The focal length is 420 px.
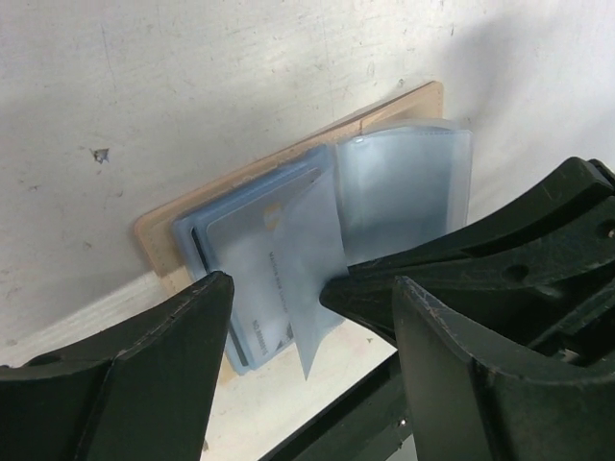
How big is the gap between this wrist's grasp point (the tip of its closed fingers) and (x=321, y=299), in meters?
0.040

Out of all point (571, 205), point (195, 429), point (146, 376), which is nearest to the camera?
point (146, 376)

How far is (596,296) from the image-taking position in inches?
5.56

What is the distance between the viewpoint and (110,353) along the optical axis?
0.258 feet

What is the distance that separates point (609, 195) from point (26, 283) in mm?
207

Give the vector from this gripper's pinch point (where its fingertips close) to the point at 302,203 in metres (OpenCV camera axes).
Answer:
(-0.003, -0.030, 0.027)

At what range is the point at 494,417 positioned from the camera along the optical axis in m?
0.060

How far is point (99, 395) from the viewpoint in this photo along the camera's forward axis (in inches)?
2.63

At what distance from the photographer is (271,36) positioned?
0.477 ft

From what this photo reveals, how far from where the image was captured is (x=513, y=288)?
0.149 m

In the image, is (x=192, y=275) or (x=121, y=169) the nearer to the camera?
(x=121, y=169)

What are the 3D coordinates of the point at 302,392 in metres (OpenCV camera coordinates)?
(-0.003, 0.103, 0.263)

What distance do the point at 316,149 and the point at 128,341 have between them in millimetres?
116

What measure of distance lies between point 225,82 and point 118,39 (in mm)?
35

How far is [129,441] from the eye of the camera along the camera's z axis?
3.01 inches

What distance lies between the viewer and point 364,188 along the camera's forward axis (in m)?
0.199

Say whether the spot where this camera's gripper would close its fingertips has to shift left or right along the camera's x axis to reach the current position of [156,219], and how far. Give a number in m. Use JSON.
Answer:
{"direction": "left", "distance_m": 0.055}

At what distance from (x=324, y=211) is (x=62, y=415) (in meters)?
0.137

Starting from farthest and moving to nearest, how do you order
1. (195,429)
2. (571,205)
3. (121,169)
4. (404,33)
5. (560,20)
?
(560,20), (404,33), (571,205), (121,169), (195,429)

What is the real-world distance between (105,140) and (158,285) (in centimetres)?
5.9

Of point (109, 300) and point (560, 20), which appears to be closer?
point (109, 300)

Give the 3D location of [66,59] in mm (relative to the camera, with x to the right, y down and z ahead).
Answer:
(-65, -46, 114)

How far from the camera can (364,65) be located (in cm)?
17.6

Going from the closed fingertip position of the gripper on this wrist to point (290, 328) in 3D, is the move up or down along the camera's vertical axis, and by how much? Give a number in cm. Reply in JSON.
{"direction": "down", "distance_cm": 2.9}

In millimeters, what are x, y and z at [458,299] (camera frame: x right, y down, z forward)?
(60, 27, 161)

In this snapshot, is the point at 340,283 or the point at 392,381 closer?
the point at 340,283

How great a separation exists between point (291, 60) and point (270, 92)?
14 mm
